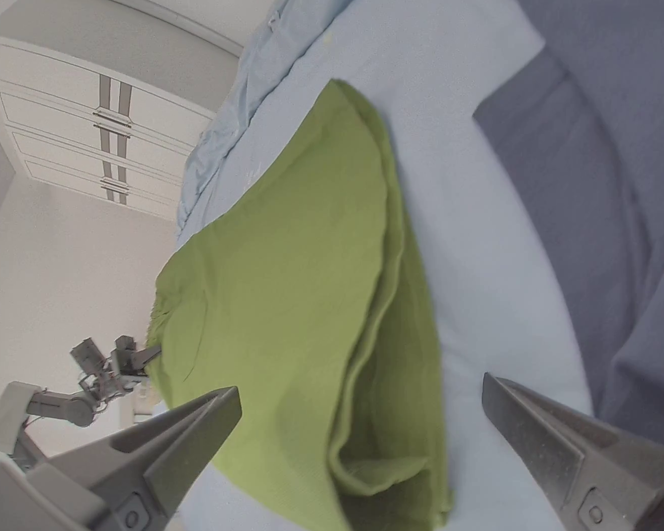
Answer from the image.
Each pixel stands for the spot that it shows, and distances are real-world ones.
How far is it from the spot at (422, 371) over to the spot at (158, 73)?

~156.0 cm

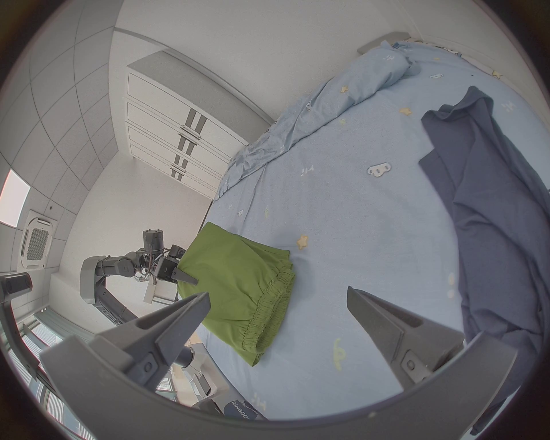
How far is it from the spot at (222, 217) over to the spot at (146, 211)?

~226.5 cm

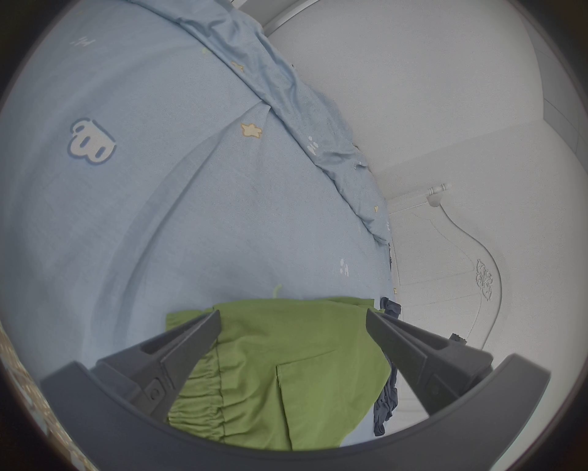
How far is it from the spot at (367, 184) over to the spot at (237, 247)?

~54.2 cm

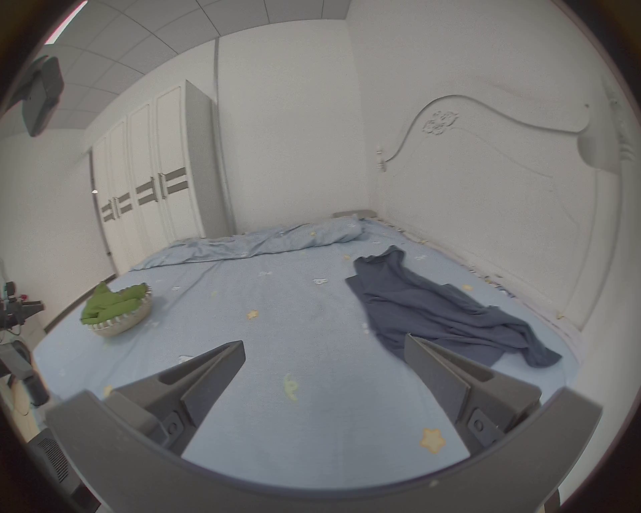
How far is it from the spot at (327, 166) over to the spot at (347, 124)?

~51.0 cm

